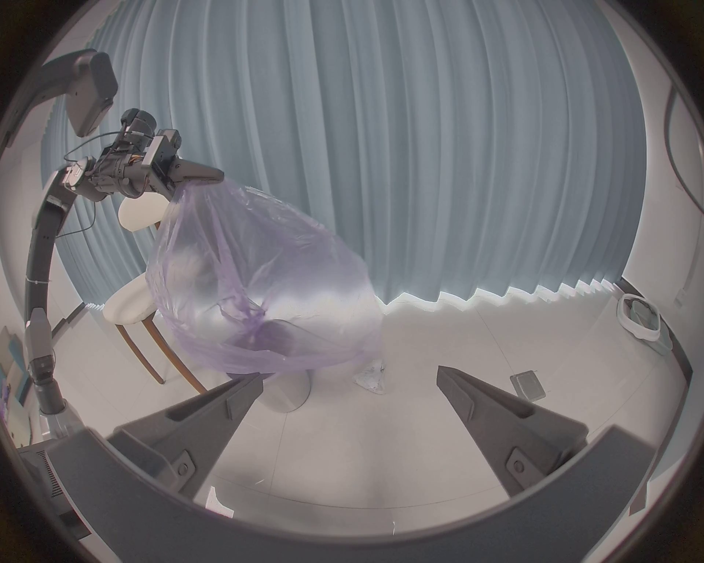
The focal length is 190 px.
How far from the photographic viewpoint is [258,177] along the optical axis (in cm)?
65.0

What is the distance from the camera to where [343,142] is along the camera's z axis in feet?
1.84

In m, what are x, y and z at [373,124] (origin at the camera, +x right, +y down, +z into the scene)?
(0.076, -0.521, 0.516)

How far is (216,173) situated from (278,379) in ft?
1.39

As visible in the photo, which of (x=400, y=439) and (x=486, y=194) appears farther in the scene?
(x=486, y=194)

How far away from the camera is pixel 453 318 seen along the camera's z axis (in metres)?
0.79

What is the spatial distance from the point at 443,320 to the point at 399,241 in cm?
40.1

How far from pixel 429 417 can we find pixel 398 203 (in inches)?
28.31

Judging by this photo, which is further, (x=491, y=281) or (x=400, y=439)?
(x=491, y=281)

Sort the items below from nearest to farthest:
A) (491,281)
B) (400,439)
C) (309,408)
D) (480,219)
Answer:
(400,439)
(309,408)
(480,219)
(491,281)

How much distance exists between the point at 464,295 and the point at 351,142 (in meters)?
0.81

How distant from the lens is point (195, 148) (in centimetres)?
52.3

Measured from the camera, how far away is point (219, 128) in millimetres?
472

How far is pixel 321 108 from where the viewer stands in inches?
17.56

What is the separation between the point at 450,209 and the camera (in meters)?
0.61

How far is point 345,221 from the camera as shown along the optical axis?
2.330 ft

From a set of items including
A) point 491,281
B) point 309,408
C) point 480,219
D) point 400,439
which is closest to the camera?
point 400,439

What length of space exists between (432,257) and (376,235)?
0.25 metres

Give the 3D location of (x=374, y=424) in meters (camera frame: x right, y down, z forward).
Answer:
(0.069, 0.416, 0.475)

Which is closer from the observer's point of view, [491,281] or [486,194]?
[486,194]

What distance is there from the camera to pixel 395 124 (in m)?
0.49

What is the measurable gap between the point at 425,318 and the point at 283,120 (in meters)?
0.96

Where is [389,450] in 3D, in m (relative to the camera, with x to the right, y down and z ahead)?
(0.104, 0.456, 0.405)
